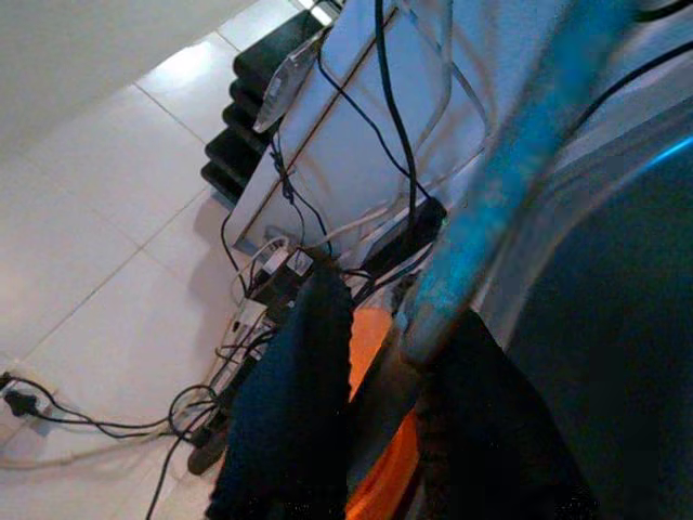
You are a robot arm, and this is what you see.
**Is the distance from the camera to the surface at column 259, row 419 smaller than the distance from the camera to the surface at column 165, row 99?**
yes

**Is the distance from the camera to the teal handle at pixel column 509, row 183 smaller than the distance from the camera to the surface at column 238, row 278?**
yes

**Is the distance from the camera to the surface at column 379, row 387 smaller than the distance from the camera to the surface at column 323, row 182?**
yes

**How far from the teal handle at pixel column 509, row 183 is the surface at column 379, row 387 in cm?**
4.1

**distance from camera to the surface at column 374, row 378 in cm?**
7.9

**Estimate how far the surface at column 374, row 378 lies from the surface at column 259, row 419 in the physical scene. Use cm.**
2.4

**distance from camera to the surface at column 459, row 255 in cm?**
6.4

